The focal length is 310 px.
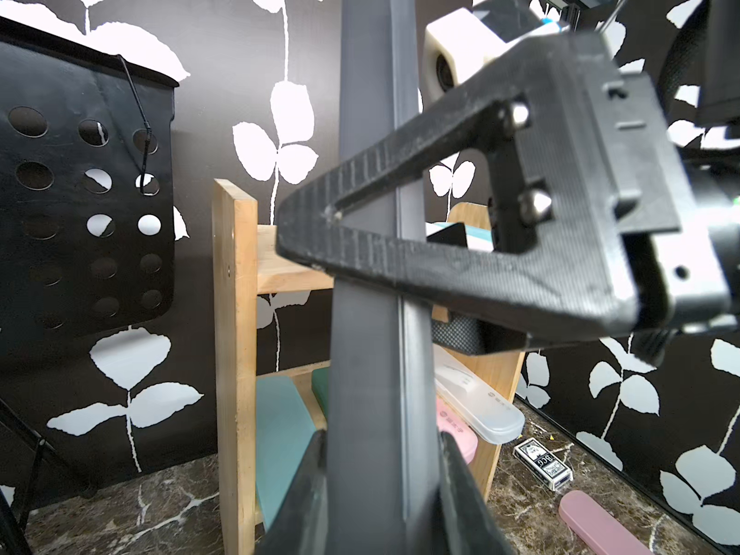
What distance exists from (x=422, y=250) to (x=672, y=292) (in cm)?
5.7

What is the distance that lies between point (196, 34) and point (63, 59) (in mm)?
210

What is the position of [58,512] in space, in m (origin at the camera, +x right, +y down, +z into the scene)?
(-0.457, 0.325, 0.501)

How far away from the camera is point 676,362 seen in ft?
1.978

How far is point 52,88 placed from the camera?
11.50 inches

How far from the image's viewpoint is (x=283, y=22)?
1.600 ft

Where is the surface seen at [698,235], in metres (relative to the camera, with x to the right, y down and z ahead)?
(0.078, -0.009, 0.068)

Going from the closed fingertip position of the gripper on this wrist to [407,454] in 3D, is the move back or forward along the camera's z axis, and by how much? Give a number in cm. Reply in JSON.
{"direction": "back", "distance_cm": 2.6}

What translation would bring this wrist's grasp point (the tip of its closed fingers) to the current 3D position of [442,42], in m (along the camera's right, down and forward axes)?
(0.027, -0.149, 0.042)

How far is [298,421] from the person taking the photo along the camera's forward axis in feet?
1.261

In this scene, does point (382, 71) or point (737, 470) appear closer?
point (382, 71)

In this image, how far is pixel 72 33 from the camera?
1.297 ft

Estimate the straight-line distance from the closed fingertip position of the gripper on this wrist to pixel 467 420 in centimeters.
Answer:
36.7

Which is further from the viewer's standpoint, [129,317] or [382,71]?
[129,317]

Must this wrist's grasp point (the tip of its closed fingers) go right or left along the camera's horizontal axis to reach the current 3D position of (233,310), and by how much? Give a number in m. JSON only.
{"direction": "left", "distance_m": 0.109}

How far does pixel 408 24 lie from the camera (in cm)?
10.6

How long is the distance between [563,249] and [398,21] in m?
0.090

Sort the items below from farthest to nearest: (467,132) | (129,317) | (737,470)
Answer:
(737,470), (129,317), (467,132)

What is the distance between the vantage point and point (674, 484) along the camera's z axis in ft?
2.029

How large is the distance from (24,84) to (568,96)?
1.360 feet

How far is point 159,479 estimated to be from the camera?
1.834 ft

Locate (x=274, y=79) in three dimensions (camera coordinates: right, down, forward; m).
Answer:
(-0.151, -0.298, 0.504)

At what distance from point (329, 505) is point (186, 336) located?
1.905 ft

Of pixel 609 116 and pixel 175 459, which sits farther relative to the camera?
pixel 175 459

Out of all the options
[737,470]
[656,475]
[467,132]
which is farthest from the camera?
[656,475]

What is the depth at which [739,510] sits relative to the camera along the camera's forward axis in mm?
538

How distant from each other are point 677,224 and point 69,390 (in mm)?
708
